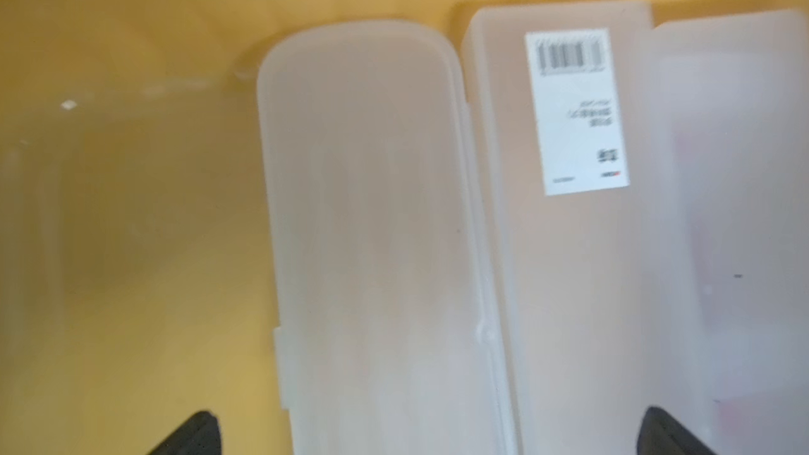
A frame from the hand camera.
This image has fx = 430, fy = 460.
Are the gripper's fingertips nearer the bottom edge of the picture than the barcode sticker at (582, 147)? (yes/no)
yes
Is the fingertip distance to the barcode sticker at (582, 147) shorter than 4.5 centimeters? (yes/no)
no
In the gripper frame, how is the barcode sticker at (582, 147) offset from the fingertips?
right: 5.6 centimeters, up: 3.0 centimeters, forward: 8.2 centimeters
